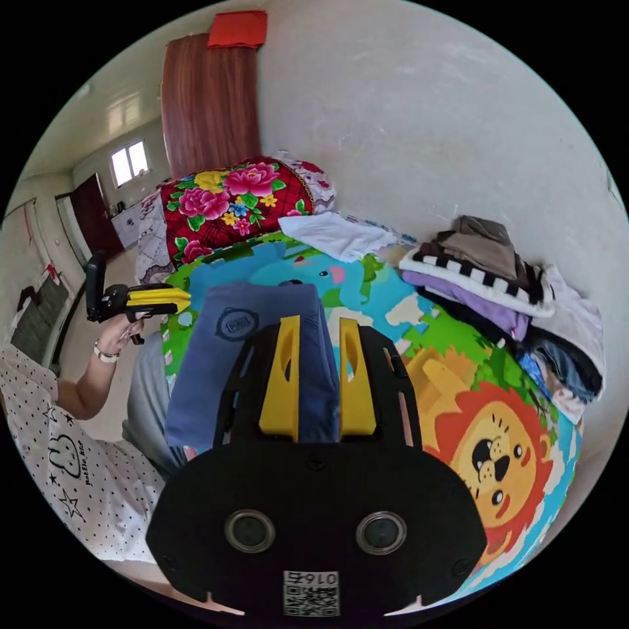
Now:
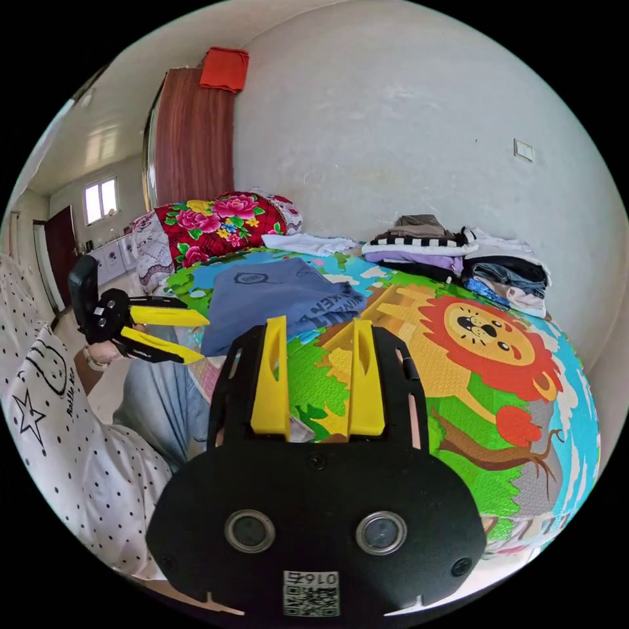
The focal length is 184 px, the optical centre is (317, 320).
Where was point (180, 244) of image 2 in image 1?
[178, 238]
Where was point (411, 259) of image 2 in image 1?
[462, 300]
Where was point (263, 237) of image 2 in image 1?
[280, 220]
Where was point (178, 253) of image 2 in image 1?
[176, 250]
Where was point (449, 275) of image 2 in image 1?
[504, 337]
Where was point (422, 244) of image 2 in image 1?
[485, 281]
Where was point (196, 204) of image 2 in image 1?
[205, 177]
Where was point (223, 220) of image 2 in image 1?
[233, 199]
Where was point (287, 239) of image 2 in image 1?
[312, 222]
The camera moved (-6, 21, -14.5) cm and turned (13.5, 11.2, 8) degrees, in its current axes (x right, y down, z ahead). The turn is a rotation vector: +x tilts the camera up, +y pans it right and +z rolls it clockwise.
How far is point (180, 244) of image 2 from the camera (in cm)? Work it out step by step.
In image 1: (178, 238)
Lens distortion: too large to triangulate
Depth ≈ 58.4 cm
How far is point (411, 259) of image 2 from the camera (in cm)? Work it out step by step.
In image 1: (462, 300)
Lens distortion: too large to triangulate
Depth ≈ 57.1 cm
